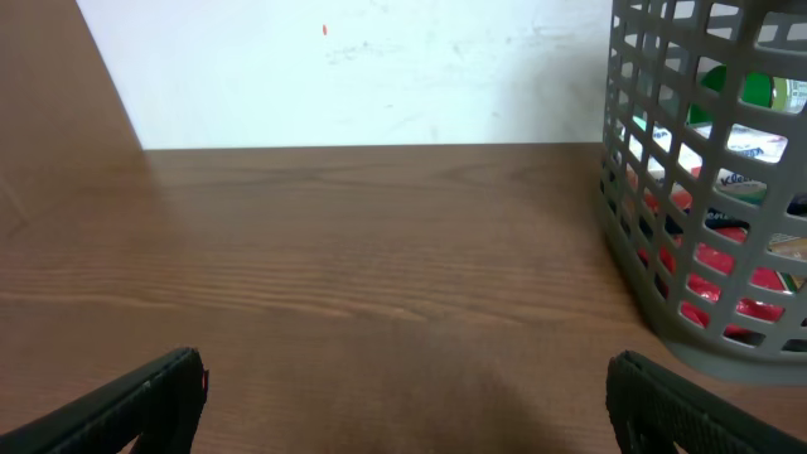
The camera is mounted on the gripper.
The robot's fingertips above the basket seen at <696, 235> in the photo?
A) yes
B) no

B

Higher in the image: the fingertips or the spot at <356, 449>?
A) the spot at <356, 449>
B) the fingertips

B

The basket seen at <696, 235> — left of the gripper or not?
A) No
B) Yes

A

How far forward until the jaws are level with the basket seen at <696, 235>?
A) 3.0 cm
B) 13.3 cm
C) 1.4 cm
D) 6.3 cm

B

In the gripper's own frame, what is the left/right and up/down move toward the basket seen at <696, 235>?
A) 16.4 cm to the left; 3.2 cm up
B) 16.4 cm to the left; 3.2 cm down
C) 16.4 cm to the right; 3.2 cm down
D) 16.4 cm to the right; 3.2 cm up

C

